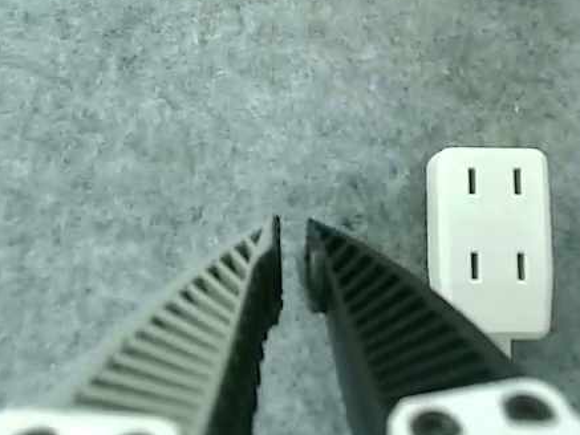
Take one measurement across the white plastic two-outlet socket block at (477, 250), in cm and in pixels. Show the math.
Physical span ≈ 3.2 cm
Edges: (428, 250), (551, 250)
Span in pixels = 551 − 428 = 123 px
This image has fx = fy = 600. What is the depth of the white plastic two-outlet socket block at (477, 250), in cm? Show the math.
Depth = focal length × physical span ÷ span in pixels = 600 × 3.2 ÷ 123 = 15.6 cm
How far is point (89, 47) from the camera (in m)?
0.19
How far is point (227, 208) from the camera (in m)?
0.18
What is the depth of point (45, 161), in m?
0.18
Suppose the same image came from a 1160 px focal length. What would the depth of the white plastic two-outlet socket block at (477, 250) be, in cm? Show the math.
Depth = focal length × physical span ÷ span in pixels = 1160 × 3.2 ÷ 123 = 30.2 cm
